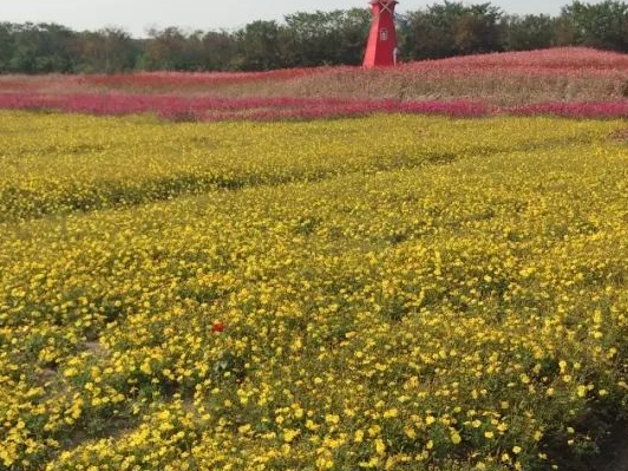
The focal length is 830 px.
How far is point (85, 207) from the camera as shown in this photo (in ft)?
48.2

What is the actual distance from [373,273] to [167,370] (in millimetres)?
3468

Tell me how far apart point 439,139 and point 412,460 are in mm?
18120

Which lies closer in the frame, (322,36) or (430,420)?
(430,420)

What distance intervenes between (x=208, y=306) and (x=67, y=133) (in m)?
18.6

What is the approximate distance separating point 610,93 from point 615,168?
55.8 feet

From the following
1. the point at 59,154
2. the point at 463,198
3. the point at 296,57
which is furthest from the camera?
the point at 296,57

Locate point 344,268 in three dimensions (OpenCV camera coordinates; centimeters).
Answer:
(35, 40, 1015)

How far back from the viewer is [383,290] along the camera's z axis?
9371mm

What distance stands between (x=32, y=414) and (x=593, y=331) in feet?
16.9

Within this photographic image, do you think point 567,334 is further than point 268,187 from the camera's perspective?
No

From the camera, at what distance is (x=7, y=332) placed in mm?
8062

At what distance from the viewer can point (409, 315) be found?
8.79 meters

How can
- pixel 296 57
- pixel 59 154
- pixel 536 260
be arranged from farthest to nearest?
1. pixel 296 57
2. pixel 59 154
3. pixel 536 260

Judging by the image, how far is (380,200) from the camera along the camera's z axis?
14.6 metres

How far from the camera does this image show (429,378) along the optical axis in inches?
281

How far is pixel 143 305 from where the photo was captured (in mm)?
8857

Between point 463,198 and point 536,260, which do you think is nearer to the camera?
point 536,260

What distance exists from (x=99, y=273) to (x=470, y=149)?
13.7 m

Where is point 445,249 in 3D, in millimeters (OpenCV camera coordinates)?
(1682, 187, 10970)

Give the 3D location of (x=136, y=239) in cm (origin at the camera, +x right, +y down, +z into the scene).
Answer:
(-249, 5, 1139)

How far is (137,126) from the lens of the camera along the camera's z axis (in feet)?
93.6

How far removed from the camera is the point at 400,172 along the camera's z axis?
17828 mm
